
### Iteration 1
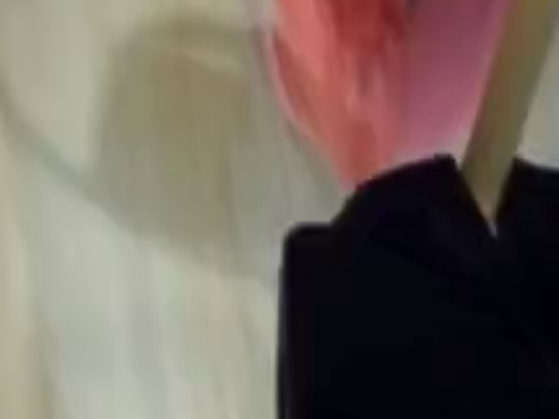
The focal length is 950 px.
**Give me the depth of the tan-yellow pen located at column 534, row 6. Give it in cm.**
19.6 cm

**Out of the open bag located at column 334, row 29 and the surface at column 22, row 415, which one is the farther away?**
the surface at column 22, row 415


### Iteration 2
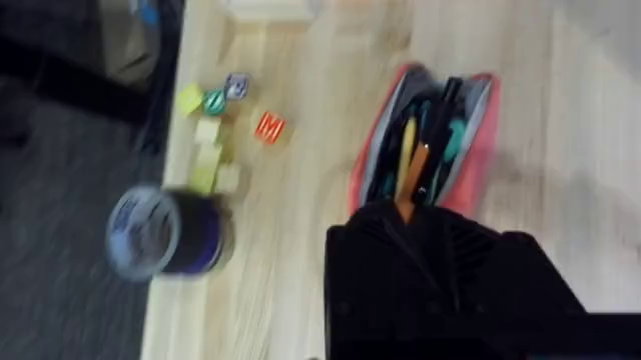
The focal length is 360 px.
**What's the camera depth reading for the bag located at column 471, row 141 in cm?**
29.9 cm

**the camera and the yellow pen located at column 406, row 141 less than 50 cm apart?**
yes

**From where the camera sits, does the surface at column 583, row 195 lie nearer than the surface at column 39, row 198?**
yes

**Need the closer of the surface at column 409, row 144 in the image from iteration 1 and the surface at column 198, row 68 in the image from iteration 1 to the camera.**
the surface at column 409, row 144 in the image from iteration 1

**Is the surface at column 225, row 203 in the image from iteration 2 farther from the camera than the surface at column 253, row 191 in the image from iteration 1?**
yes

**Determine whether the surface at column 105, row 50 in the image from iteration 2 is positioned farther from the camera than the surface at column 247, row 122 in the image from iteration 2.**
yes

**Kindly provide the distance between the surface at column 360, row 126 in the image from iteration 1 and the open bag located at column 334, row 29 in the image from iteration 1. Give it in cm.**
2.6 cm

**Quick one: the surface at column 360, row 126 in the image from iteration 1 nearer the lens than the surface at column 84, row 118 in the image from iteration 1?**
yes

